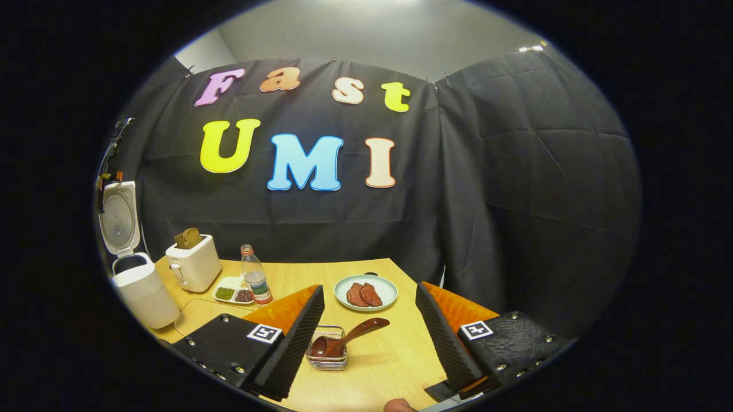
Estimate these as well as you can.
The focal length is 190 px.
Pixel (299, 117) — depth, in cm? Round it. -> 72 centimetres
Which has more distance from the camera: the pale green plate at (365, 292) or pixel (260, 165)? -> Pixel (260, 165)
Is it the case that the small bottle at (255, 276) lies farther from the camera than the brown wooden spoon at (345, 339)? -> Yep
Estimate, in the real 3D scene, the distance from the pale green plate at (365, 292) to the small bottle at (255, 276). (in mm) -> 311 millimetres
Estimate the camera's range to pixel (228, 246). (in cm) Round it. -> 67 centimetres
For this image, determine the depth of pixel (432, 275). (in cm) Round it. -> 90 centimetres
